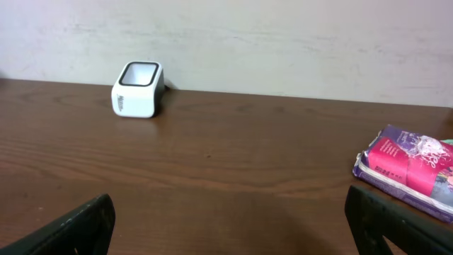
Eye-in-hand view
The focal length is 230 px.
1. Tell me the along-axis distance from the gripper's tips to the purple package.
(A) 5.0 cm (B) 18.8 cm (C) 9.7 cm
B
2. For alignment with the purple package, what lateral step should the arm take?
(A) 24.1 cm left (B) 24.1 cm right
B
